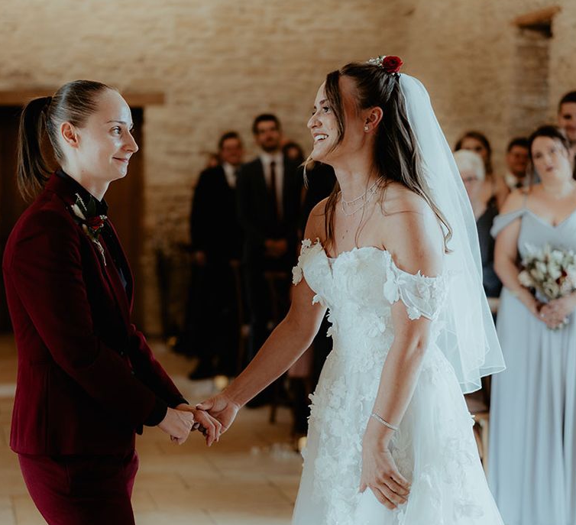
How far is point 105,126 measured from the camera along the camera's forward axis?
2.09 metres

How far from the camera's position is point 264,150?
22.9ft

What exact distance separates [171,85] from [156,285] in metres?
2.21

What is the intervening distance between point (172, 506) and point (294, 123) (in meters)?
6.60

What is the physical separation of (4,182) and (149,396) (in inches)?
345

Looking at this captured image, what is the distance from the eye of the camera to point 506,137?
764 centimetres

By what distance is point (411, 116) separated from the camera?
2319 mm

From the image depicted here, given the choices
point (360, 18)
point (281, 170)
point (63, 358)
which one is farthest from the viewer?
point (360, 18)

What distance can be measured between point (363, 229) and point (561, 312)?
2099 millimetres

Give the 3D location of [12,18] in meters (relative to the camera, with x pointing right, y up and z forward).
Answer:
(-2.91, 2.58, 9.74)

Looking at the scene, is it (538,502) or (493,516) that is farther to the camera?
(538,502)

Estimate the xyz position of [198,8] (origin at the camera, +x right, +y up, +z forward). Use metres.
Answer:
(-0.98, 2.78, 10.06)

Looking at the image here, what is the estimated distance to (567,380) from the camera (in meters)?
4.06

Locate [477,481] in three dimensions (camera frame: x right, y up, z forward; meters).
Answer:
(0.47, -0.54, 2.26)

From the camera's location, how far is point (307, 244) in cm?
244

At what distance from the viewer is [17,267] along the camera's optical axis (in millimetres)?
1936

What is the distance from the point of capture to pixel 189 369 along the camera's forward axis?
811cm

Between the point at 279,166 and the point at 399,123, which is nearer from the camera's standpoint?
the point at 399,123

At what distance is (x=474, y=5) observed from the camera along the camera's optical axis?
8299 mm

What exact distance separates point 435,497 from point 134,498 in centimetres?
261

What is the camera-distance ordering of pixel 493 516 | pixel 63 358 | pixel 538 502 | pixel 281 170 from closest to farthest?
pixel 63 358, pixel 493 516, pixel 538 502, pixel 281 170

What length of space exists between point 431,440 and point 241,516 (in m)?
2.19
